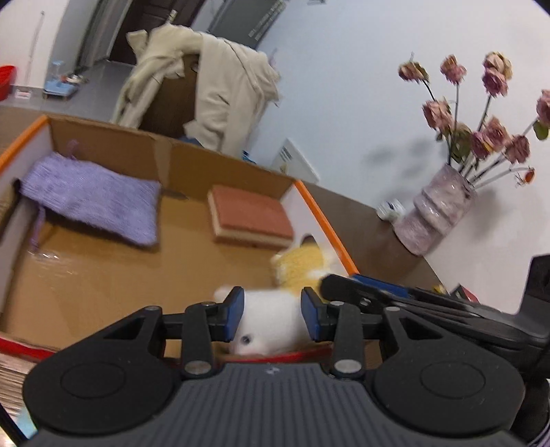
The cardboard box at 113,144 and the spot at 121,236 sit about 4.0 inches from each other.
Seen from the camera, the spot at 480,170 lies at a depth of 20.4 inches.
In this photo, of the purple knitted cloth at 93,199 and the small white jar at 390,210, the one closer to the camera is the purple knitted cloth.
